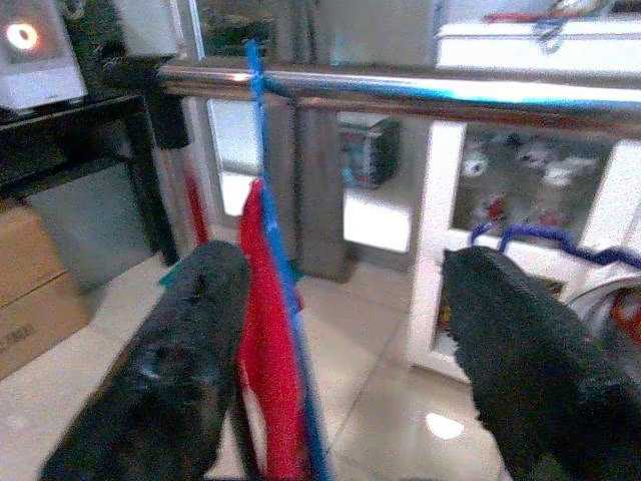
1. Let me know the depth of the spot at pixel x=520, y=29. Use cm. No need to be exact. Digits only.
65
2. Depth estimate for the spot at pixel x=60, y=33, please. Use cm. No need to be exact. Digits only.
117
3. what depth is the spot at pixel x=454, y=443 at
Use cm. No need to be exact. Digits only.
94
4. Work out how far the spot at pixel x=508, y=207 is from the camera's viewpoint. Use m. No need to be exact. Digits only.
0.82
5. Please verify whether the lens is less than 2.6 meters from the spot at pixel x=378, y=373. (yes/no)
yes
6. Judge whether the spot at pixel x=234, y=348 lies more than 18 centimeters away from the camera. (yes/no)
no
